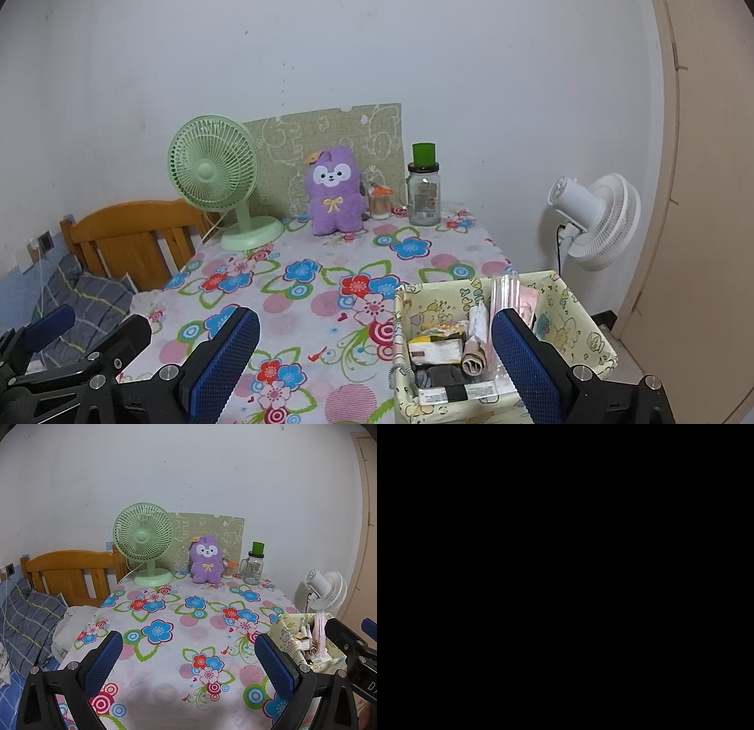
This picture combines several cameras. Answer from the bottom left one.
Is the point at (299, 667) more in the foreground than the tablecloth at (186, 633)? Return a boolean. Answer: True
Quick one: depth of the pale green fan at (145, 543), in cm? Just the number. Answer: 51.8
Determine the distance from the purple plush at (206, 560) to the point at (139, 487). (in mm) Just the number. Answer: 474
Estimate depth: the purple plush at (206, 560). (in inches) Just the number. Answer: 26.0
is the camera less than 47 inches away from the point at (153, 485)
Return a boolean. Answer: True
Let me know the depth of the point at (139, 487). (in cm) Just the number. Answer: 64.0
